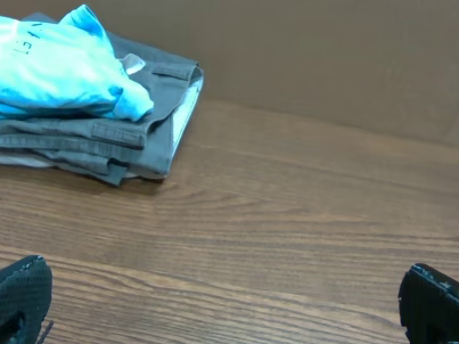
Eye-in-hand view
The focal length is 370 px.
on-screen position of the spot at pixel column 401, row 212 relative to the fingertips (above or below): above
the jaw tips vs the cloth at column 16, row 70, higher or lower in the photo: lower
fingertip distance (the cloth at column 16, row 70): 13 inches
